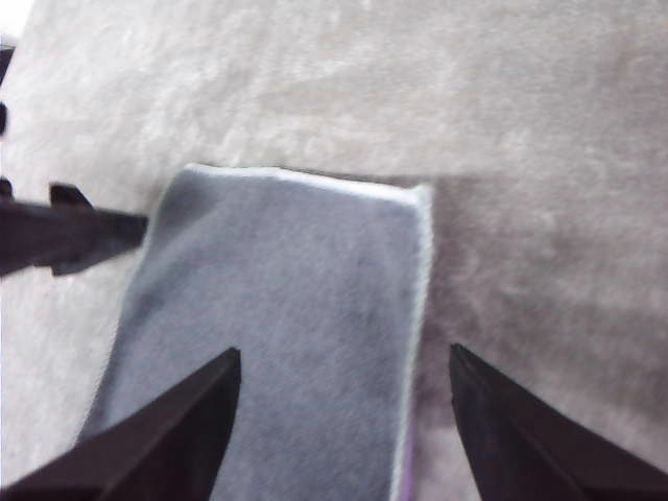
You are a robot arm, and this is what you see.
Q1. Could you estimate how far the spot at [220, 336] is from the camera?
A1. Roughly 9.6 inches from the viewpoint.

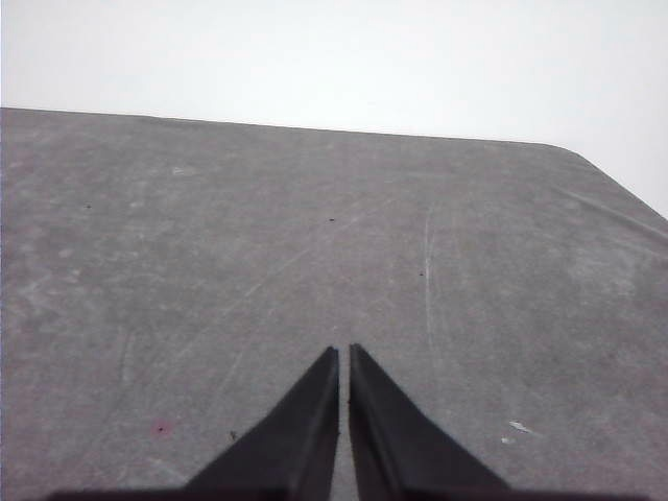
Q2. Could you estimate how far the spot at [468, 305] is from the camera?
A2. Roughly 14.2 inches from the viewpoint.

